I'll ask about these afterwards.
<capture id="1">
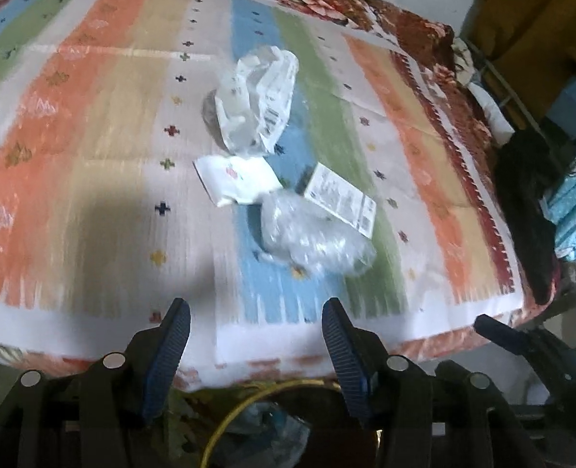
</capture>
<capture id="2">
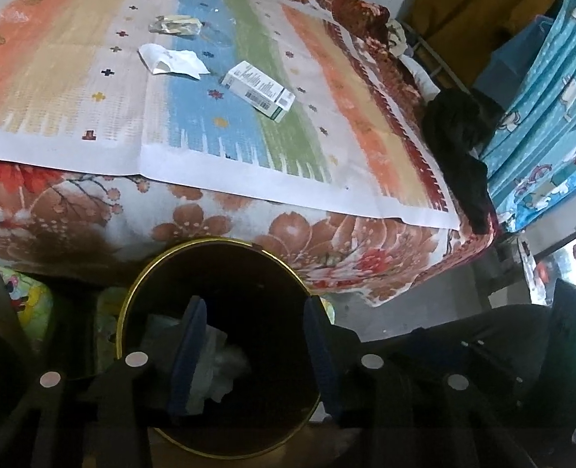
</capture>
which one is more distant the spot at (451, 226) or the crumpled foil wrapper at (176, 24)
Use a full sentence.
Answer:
Of the spot at (451, 226) and the crumpled foil wrapper at (176, 24), the more remote from the camera is the spot at (451, 226).
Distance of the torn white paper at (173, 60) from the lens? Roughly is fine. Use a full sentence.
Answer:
The torn white paper at (173, 60) is at a depth of 32 cm.
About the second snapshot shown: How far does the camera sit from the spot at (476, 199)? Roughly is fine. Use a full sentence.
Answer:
By my estimate, the spot at (476, 199) is 67 cm from the camera.
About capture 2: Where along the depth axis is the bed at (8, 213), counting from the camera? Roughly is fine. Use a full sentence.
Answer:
From the lens, the bed at (8, 213) is about 19 cm away.
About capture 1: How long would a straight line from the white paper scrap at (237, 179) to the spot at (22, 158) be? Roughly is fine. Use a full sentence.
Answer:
The distance from the white paper scrap at (237, 179) to the spot at (22, 158) is 26 cm.
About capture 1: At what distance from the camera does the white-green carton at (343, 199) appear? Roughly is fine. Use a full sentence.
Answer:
The distance from the camera to the white-green carton at (343, 199) is 37 cm.
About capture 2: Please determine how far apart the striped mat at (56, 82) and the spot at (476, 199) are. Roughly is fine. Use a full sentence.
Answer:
Measured in 3D, the distance from the striped mat at (56, 82) to the spot at (476, 199) is 88 cm.
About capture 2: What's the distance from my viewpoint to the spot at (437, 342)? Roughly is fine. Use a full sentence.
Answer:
The depth of the spot at (437, 342) is 21 cm.
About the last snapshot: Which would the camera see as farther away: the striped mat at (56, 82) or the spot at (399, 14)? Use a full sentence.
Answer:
Between the striped mat at (56, 82) and the spot at (399, 14), the more distant from the lens is the spot at (399, 14).
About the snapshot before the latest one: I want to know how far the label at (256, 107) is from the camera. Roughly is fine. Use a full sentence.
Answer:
The label at (256, 107) lies at roughly 30 cm from the camera.
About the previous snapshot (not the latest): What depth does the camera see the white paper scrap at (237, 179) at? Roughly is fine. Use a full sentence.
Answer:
The white paper scrap at (237, 179) sits 32 cm from the camera.
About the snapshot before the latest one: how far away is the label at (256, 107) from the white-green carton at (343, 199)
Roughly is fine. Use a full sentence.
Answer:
The Euclidean distance from the white-green carton at (343, 199) to the label at (256, 107) measures 15 cm.
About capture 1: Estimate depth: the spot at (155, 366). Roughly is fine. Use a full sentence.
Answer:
The camera's distance to the spot at (155, 366) comes out to 8 cm.
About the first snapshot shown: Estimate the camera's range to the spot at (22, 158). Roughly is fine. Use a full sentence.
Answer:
The photo places the spot at (22, 158) at a depth of 23 cm.
